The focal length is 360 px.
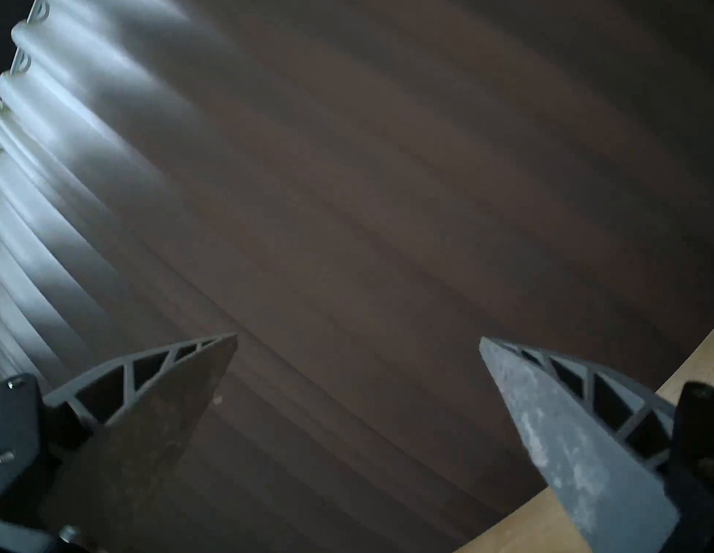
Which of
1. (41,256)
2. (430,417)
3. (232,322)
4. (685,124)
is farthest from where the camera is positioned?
(41,256)

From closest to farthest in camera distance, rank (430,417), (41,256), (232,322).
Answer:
(430,417) < (232,322) < (41,256)

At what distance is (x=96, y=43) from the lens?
979mm

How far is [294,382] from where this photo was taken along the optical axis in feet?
3.519

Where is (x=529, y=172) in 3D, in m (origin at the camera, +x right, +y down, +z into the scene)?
(0.382, -0.225, 0.748)

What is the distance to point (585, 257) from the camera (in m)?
0.770

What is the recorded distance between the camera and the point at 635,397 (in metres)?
0.067

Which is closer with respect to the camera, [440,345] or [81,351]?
[440,345]

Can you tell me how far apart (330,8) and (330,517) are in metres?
1.507

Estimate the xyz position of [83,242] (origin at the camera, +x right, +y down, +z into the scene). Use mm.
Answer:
(-967, -105, 1163)

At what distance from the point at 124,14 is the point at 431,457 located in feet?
5.402

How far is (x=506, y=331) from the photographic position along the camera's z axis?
0.869 m

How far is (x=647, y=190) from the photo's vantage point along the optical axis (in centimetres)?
68.9

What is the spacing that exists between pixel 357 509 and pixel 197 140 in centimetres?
124.2

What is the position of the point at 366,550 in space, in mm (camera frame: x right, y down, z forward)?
(34, 951, 1182)

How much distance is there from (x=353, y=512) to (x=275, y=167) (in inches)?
43.23

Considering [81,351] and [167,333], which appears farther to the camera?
[81,351]

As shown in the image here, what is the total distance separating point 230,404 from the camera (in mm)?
1155

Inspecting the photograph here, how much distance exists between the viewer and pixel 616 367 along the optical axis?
32.33 inches

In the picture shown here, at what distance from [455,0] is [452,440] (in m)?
1.102

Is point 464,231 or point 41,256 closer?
point 464,231

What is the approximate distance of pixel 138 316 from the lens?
116.8 cm

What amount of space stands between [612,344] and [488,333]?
0.990 feet
